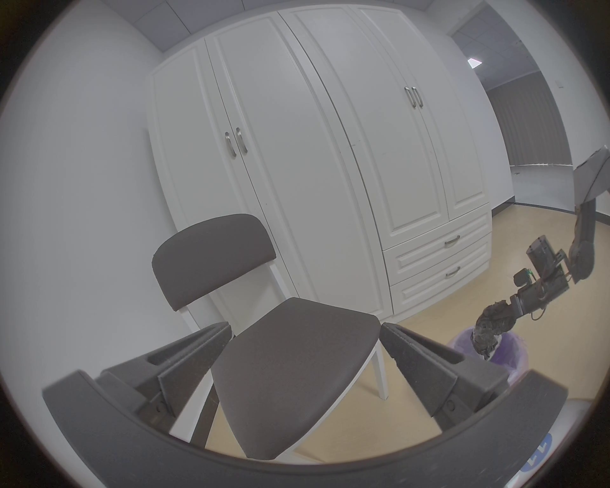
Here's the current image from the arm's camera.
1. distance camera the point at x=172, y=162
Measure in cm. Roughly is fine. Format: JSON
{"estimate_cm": 54}
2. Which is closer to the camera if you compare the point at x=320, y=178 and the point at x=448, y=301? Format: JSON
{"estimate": "point at x=320, y=178"}
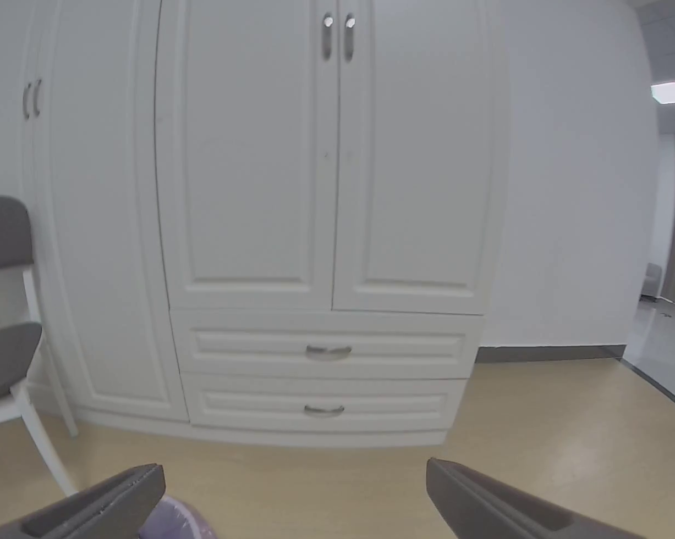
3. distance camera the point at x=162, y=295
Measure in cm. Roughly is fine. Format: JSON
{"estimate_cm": 61}
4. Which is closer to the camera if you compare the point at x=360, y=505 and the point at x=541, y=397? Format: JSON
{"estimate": "point at x=360, y=505"}
